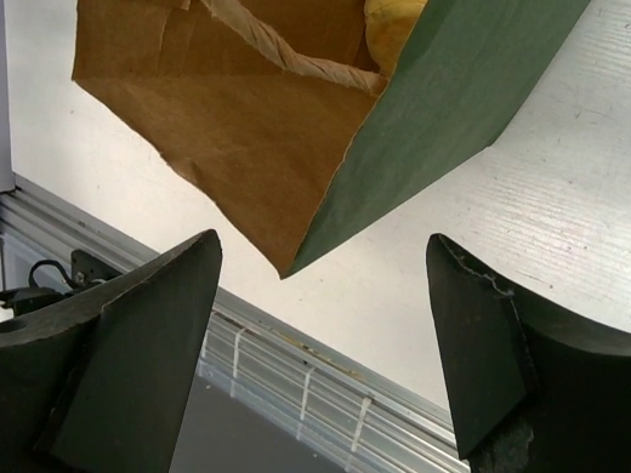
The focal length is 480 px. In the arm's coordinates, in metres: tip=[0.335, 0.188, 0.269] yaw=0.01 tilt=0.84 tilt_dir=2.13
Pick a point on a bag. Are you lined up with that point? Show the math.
Bag: at (286, 136)
Spot straight below the gripper: (322, 242)
Offset right in the picture ~ -0.052 m
Offset up in the picture ~ 0.027 m
Picture right, in the arm's axes = (cos(yaw), sin(yaw)) = (cos(0.01), sin(0.01)) = (1.000, 0.010)
Picture up, in the arm's axes = (-sin(yaw), cos(yaw)) = (-0.010, 1.000)
Move = offset right * picture right + offset up * picture up = -0.052 * (1.000, 0.010) + 0.027 * (-0.010, 1.000) = (-0.052, 0.026) m
Target = tip + move = (0.335, 0.188) + (-0.052, 0.026) = (0.283, 0.214) m
Length of the move = sqrt((-0.052)**2 + 0.026**2) = 0.058 m
Lined up (within 0.02 m)? 0.058 >= 0.02, so no
